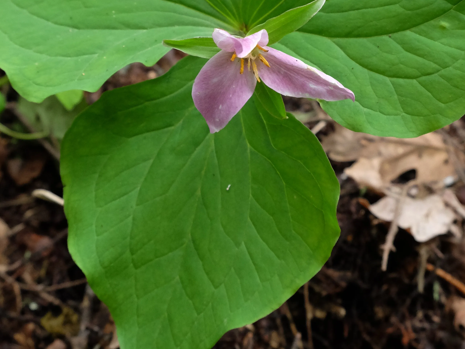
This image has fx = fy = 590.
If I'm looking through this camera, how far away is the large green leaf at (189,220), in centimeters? Around 21.4 cm.
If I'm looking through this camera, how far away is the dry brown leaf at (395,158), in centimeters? Around 31.0 cm.
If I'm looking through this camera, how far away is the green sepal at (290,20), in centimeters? Around 19.4 cm.
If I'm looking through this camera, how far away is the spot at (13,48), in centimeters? Around 22.2 cm.
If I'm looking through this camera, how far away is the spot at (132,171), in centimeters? Around 21.9 cm.
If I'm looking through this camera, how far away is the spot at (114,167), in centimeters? Around 21.9 cm.
